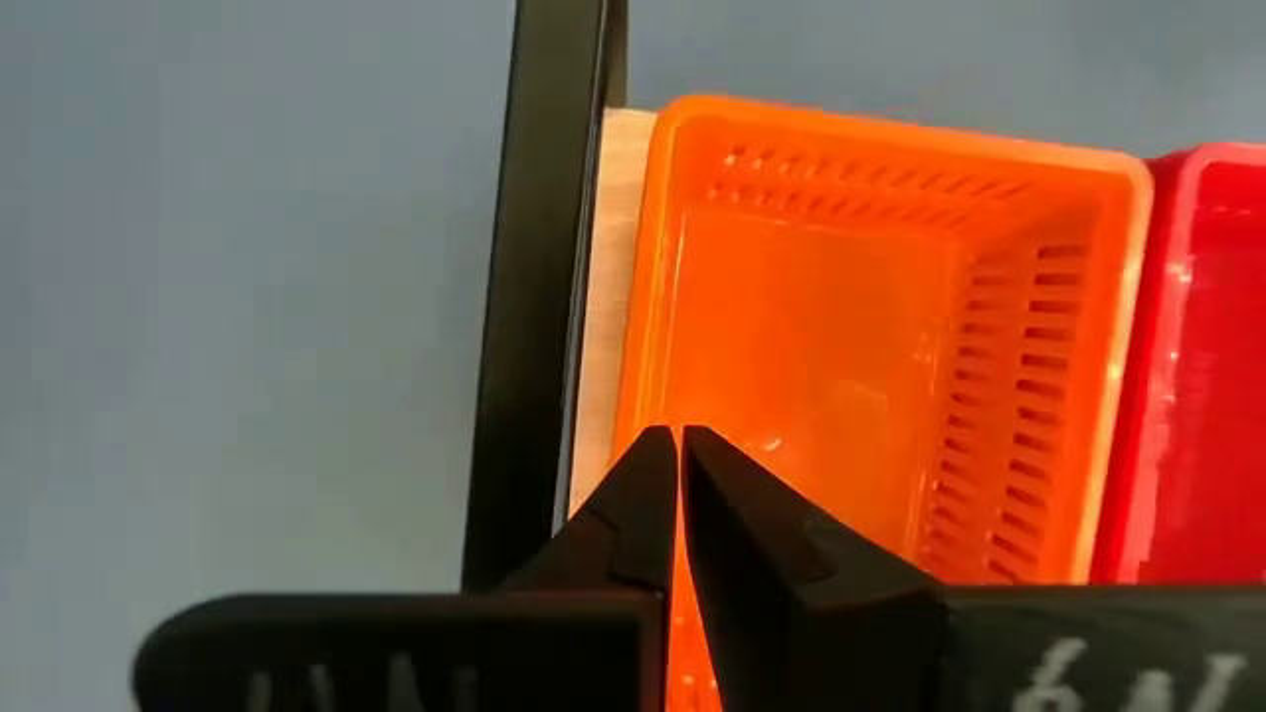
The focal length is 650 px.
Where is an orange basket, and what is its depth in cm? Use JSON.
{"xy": [885, 275], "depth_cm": 22.1}
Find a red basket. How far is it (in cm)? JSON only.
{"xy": [1183, 523], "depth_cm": 23.1}
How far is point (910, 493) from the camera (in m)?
0.23
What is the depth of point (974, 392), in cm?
20.8
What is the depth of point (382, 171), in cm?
25.5
